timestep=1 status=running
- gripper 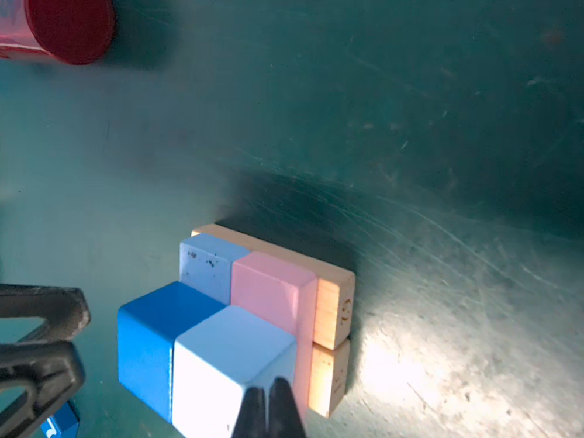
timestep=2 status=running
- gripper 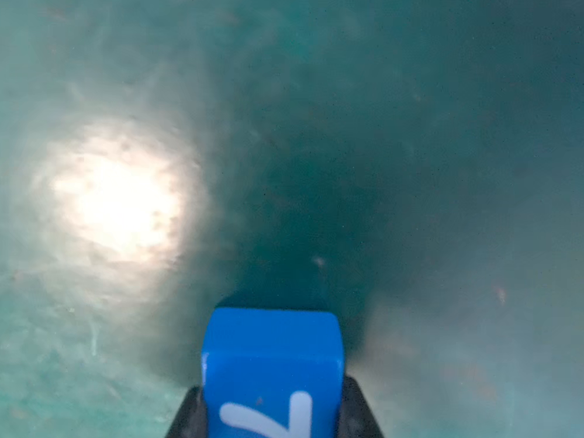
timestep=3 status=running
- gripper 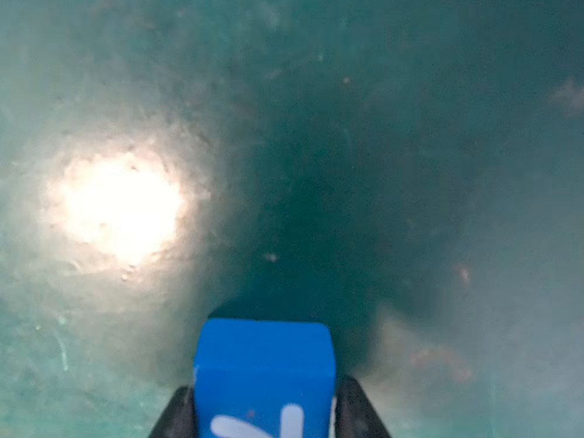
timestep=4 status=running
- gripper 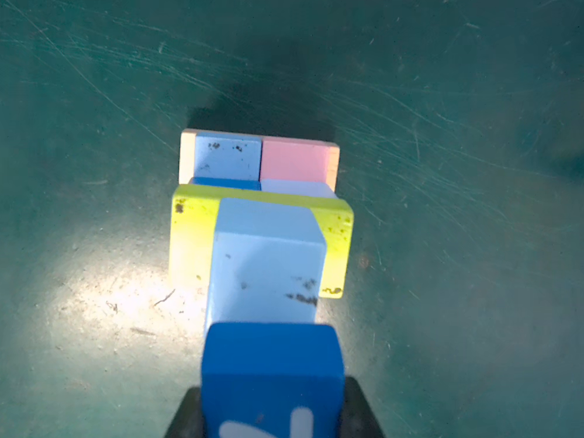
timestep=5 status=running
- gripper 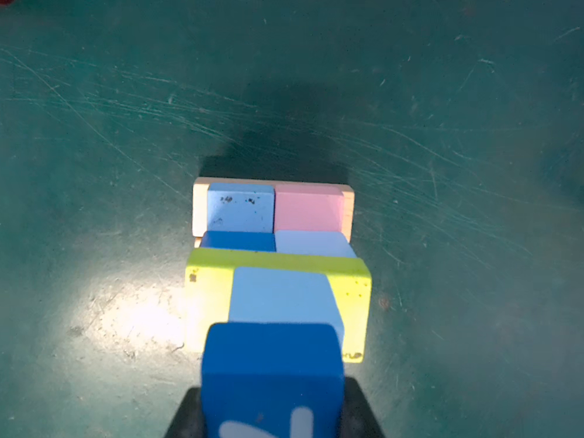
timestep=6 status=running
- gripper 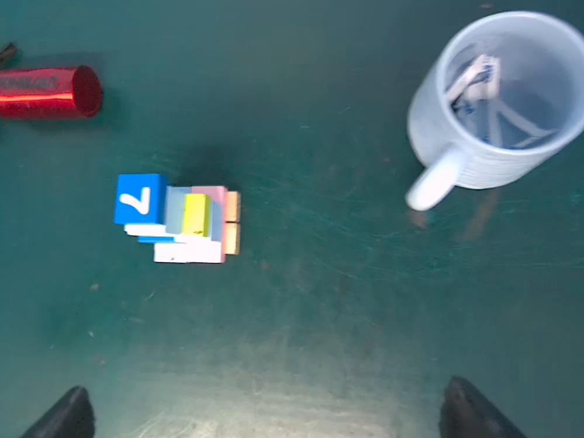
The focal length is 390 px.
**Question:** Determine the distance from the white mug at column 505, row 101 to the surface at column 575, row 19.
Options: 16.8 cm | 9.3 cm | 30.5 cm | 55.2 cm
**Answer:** 9.3 cm

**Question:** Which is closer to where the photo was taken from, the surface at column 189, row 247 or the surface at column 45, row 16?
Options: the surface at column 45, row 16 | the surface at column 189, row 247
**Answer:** the surface at column 189, row 247

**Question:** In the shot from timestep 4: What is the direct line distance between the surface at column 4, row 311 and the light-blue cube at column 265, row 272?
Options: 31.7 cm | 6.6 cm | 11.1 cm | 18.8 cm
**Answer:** 18.8 cm

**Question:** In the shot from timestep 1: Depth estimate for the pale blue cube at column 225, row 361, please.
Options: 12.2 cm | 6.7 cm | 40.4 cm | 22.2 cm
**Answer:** 12.2 cm

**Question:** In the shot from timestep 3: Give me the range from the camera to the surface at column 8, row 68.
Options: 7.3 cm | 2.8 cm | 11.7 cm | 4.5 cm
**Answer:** 7.3 cm

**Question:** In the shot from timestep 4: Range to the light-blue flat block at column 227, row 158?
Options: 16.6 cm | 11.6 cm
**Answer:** 16.6 cm

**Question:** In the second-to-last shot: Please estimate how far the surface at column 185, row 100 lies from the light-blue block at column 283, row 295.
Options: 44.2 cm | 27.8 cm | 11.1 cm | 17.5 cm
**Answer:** 11.1 cm

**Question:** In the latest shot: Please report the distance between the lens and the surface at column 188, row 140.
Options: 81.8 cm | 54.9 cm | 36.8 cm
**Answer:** 36.8 cm

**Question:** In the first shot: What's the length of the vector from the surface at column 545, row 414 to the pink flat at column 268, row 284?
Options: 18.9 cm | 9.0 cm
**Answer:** 9.0 cm

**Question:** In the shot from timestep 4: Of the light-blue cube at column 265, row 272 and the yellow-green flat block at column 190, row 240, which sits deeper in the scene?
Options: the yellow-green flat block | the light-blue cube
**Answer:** the yellow-green flat block

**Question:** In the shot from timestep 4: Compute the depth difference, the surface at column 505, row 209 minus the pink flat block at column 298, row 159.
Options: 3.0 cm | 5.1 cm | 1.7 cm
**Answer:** 5.1 cm

